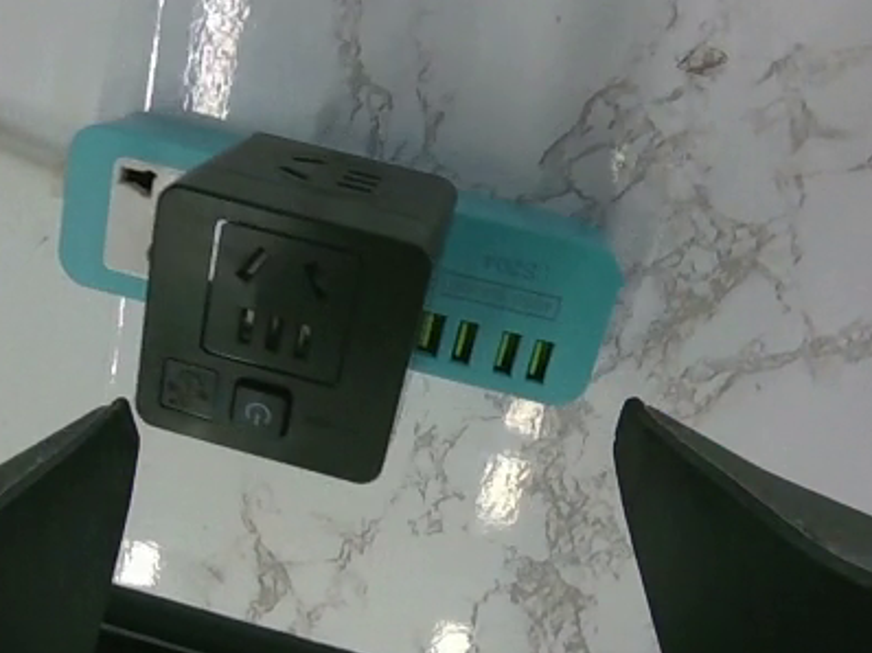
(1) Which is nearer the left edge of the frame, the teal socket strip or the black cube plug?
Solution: the black cube plug
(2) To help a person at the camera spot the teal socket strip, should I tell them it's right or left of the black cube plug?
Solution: right
